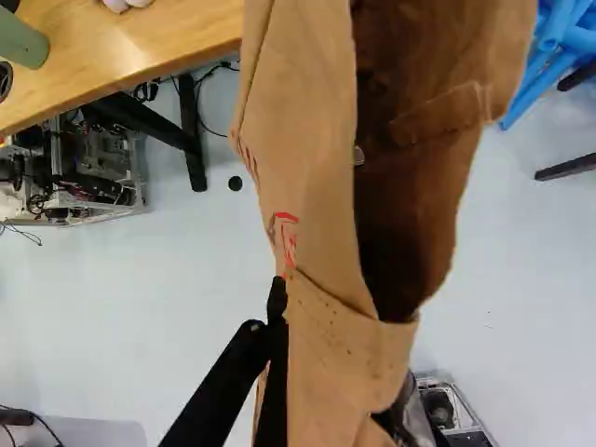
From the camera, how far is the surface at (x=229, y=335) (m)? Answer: I'd estimate 1.083m.
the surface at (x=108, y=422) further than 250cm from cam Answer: No.
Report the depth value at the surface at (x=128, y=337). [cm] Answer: The camera is 118.5cm from the surface at (x=128, y=337).
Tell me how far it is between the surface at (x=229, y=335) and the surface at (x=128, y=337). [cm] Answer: About 59.4cm, straight-line.
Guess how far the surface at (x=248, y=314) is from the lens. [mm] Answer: It's roughly 1069mm from the lens.
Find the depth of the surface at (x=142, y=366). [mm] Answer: That's 1172mm.
